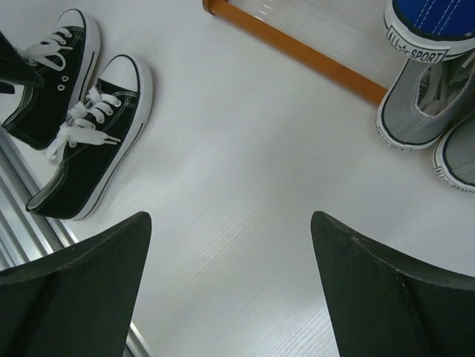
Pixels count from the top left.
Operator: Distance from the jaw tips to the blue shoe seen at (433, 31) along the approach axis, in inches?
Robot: About 3.9in.
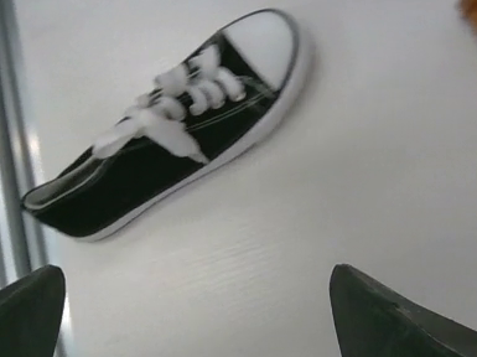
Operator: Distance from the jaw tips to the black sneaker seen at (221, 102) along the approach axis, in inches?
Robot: About 8.6in.
